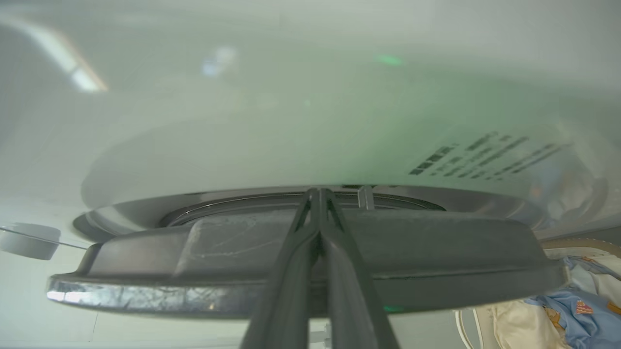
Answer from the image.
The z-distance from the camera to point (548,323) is 32.3cm.
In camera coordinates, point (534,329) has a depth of 31.6cm.
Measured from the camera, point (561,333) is 32.2cm away.
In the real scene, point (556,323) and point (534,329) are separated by 5.0cm, point to point.
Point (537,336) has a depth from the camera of 30.6cm.
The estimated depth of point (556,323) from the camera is 32.8cm.
